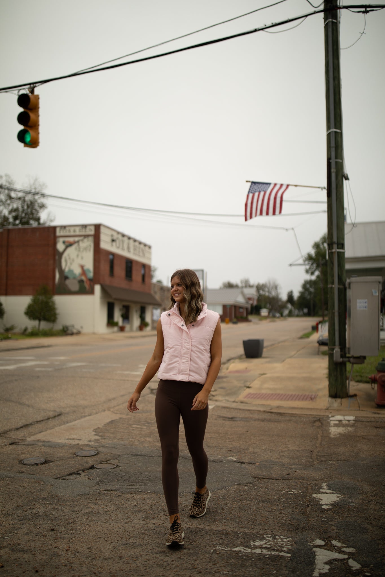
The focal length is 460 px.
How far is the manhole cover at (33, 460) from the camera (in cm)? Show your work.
Edges: (21, 462), (45, 460)
Actual span: about 26.5 cm
Span in the image = sqrt((45 - 21)^2 + (462 - 460)^2) = 24 px
Distance = focal length * actual span / span in the image = 460 * 26.5 / 24 = 507.9 cm
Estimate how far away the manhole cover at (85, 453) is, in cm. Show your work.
Edges: (75, 453), (97, 453)
Actual span: about 27.2 cm
Span in the image = 97 - 75 = 22 px
Distance = focal length * actual span / span in the image = 460 * 27.2 / 22 = 568.7 cm
